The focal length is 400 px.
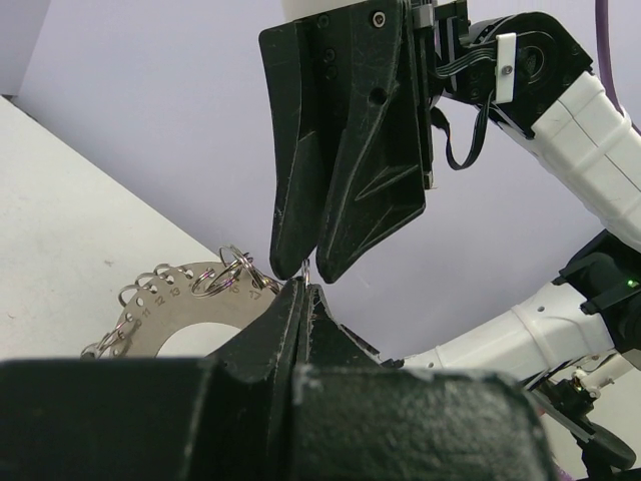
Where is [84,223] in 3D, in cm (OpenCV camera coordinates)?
(-32.5, -2.9, 54.4)

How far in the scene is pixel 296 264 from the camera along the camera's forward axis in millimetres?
171

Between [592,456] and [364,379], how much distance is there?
181.2 centimetres

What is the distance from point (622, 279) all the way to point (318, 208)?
1.028ft

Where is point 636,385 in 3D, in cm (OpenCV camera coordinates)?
(126.0, 55.5, 154.3)

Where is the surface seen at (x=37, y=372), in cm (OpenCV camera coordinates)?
(-2.4, 1.1, 3.3)

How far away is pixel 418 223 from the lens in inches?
26.34

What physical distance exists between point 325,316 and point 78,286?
1.470ft

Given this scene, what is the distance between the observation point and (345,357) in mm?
79

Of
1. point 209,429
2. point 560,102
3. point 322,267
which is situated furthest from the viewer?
point 560,102

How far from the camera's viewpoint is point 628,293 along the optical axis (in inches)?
13.14

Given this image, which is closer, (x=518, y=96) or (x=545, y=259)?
(x=518, y=96)

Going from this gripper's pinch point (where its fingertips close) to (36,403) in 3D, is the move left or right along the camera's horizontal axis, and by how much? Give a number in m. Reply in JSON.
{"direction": "left", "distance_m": 0.018}

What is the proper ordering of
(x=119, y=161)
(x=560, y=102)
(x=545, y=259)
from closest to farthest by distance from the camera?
(x=560, y=102) → (x=545, y=259) → (x=119, y=161)

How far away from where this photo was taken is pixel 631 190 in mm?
292

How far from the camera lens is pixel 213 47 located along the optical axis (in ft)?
2.093

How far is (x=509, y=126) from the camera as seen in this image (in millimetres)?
278

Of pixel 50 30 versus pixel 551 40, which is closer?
pixel 551 40

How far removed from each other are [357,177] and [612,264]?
1.051 feet

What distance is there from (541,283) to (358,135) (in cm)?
62.4

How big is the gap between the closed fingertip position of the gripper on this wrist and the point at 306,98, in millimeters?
94

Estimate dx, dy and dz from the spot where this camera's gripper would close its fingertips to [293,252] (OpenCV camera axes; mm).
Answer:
(-6, -14, 20)

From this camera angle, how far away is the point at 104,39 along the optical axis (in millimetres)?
663

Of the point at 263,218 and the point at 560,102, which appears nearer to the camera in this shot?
the point at 560,102

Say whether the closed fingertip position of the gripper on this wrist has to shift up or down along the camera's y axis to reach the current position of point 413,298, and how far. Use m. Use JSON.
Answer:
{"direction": "down", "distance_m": 0.079}

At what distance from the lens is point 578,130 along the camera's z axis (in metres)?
0.267

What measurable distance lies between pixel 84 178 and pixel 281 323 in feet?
2.144
